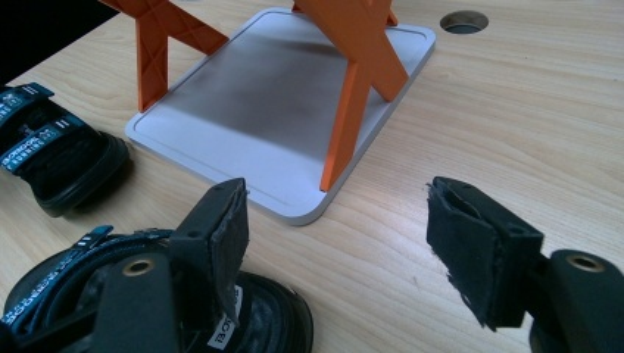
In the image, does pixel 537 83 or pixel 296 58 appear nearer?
pixel 537 83

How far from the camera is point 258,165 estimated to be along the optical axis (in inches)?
10.49

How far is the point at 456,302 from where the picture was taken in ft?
0.613

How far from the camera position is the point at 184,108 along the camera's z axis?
0.338 m

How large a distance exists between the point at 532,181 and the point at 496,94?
0.305 feet

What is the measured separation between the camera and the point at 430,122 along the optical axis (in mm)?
273

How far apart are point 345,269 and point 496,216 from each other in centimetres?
14.9

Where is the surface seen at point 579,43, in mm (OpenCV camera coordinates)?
(250, -124, 297)

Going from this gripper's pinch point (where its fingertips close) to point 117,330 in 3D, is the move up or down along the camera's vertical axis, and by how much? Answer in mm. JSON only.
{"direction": "down", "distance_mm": 17}

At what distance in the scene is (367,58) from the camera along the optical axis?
206 mm

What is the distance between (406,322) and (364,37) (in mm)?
172

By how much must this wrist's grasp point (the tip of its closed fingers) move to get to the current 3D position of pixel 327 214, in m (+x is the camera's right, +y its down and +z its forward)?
(0.003, 0.022, 0.127)

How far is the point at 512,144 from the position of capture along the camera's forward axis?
0.802 feet

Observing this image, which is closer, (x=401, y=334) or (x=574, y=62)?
(x=401, y=334)

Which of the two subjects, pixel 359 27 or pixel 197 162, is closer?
pixel 359 27

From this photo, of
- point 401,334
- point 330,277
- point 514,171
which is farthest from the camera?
point 514,171

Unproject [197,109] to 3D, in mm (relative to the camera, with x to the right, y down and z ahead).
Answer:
(-118, -69, 331)

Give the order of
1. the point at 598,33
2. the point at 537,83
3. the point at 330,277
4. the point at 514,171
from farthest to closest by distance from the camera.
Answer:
the point at 598,33
the point at 537,83
the point at 514,171
the point at 330,277

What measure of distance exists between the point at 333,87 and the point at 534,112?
0.565ft

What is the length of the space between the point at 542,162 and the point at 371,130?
0.414ft

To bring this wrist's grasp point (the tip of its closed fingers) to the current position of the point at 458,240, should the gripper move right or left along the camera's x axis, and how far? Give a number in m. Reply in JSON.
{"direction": "right", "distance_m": 0.030}

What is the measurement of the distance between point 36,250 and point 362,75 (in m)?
0.304

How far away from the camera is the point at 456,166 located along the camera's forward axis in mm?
242

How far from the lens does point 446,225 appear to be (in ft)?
0.291

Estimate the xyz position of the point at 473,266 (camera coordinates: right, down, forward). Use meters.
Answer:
(0.040, 0.022, 0.078)

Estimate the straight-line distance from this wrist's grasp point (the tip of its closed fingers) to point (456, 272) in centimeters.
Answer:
4.5

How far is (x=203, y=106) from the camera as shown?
33.3 cm
